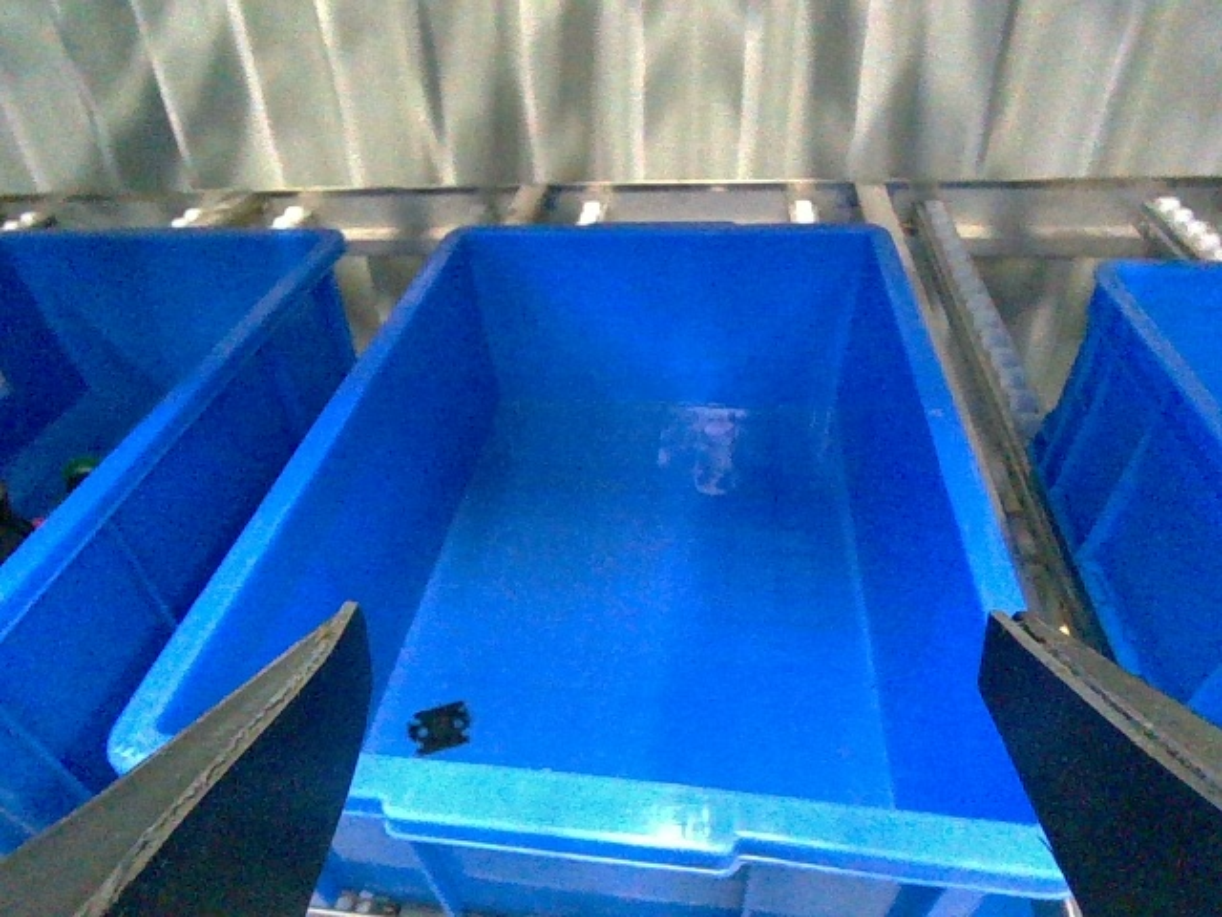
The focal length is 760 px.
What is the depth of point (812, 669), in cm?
49.3
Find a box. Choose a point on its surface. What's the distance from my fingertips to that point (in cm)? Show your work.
Where the fingertips would meet: at (671, 638), depth ≈ 10.0 cm
Box: at (726, 812), depth ≈ 24.4 cm
Forward = object depth - fingertip depth = 24.4 - 10.0 = 14.4 cm
Right of the fingertips ≈ 2.9 cm
Down from the fingertips ≈ 8.9 cm
Distance = √(forward² + right² + down²) = √(14.4² + 2.9² + 8.9²) = 17.2 cm
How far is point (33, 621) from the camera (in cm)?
35.9
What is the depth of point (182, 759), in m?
0.072
